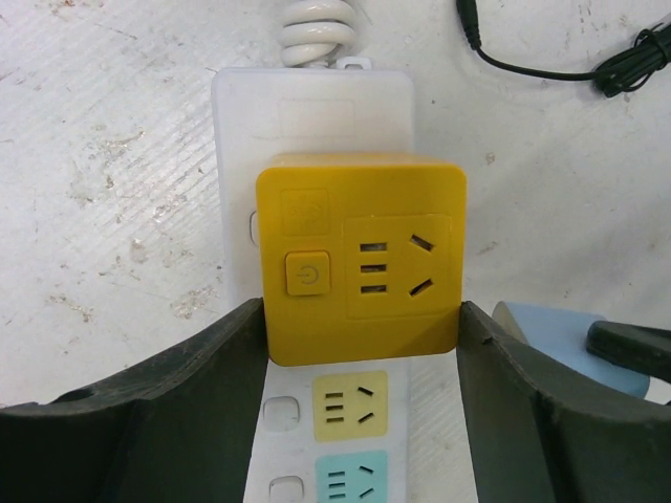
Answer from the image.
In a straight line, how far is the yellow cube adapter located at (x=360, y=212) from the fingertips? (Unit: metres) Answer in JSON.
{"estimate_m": 0.038}
